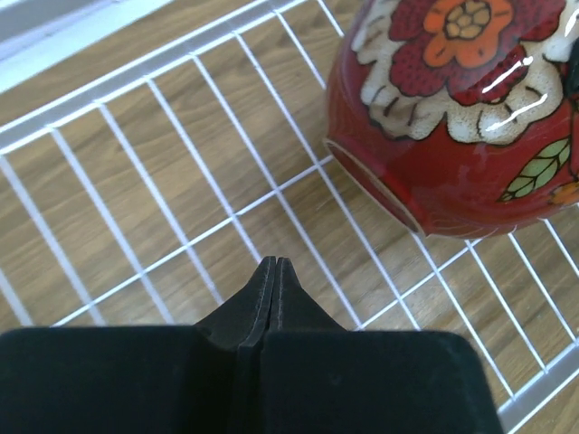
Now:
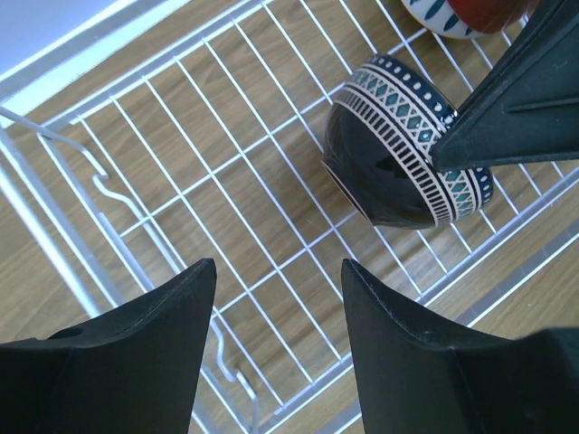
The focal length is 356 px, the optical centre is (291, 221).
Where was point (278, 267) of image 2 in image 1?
hidden
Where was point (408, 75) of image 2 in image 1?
moved
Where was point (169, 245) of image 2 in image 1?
hidden
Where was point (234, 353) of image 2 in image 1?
out of view
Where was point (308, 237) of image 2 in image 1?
hidden
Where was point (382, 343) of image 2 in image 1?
on the gripper
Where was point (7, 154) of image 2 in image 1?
out of view
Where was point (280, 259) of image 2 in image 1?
hidden
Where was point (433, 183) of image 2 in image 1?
moved
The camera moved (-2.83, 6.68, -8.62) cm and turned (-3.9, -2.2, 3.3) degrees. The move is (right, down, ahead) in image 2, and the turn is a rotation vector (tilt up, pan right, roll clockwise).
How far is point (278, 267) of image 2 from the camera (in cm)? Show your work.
In image 1: hidden, so can't triangulate
Depth by eye ~ 30.6 cm
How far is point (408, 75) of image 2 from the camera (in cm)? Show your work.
In image 1: it moved, so can't triangulate
Depth by eye ~ 17.0 cm
